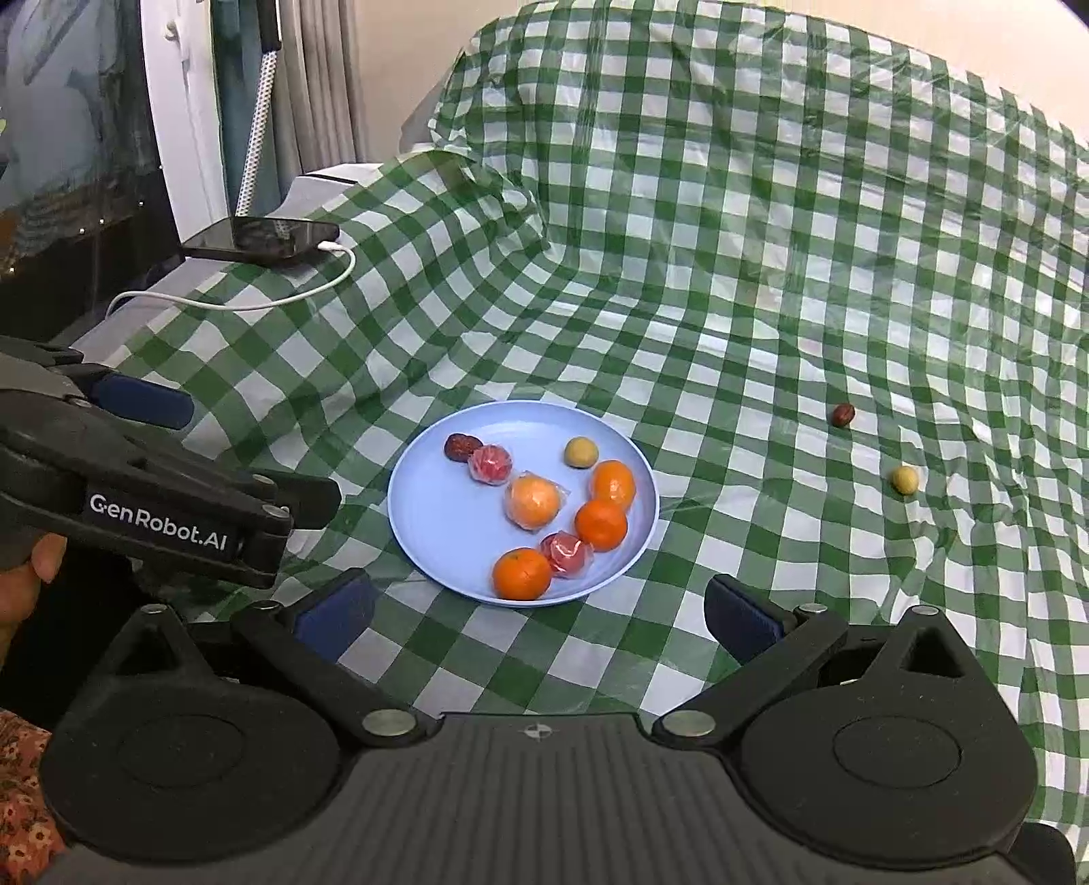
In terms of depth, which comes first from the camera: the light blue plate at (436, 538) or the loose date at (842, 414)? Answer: It's the light blue plate.
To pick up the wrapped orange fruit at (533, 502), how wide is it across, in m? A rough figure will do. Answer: Best guess: 0.04 meters.
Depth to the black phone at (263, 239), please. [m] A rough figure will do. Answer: 0.38 meters from the camera.
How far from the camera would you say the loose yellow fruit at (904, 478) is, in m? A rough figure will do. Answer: It's 0.39 meters away.
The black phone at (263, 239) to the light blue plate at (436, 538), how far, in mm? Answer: Around 313 millimeters.
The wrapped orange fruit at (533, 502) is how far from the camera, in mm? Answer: It's about 358 millimeters away.
